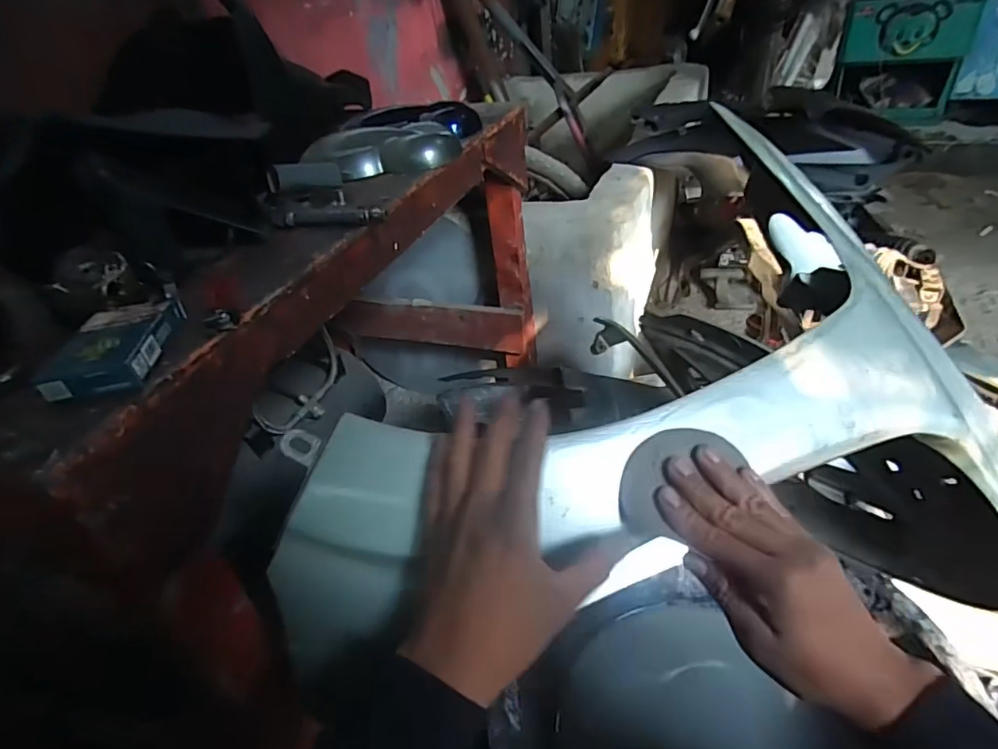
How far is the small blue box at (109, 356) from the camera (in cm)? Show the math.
Edges: (36, 388), (181, 303)
Real size ≈ 10.8 cm
Size in pixels = √((181 − 36)² + (388 − 303)²) = 168 px
Focal length ≈ 550 px
Distance from the camera = focal length × real size ÷ size in pixels = 550 × 10.8 ÷ 168 = 35.4 cm
